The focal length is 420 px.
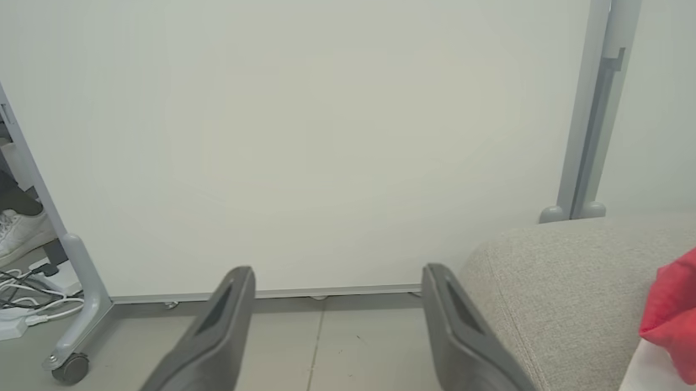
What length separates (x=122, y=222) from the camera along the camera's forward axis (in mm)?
829

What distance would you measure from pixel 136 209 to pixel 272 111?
0.351 m

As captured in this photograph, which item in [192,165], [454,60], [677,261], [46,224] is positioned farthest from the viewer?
[46,224]

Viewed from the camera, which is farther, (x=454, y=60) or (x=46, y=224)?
(x=46, y=224)

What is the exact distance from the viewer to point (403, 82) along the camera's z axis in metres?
0.711

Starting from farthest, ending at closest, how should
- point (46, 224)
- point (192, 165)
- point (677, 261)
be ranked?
point (46, 224)
point (192, 165)
point (677, 261)

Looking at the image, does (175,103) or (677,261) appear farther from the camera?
(175,103)

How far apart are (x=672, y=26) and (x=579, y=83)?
5.89 inches

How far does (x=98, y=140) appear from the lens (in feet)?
2.482

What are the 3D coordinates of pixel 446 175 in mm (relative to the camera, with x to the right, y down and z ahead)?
(181, -36, 778)

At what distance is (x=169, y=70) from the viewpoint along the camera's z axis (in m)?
0.704

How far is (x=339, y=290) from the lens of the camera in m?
0.888

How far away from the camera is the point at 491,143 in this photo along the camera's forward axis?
2.464 ft

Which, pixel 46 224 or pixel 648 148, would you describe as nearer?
pixel 648 148

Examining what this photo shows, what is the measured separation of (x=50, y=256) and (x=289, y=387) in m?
0.906

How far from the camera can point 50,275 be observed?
1141 millimetres

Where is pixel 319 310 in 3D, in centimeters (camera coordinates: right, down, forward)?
(-6.8, 27.1, 94.3)

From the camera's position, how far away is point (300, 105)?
0.728 meters

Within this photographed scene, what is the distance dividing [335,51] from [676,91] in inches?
22.35

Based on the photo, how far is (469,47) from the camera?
0.688 metres

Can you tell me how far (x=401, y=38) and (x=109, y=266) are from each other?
2.473 feet

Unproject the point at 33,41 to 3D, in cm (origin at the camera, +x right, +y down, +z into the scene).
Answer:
(-52.5, -25.7, 68.8)

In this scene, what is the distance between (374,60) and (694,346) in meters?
0.586
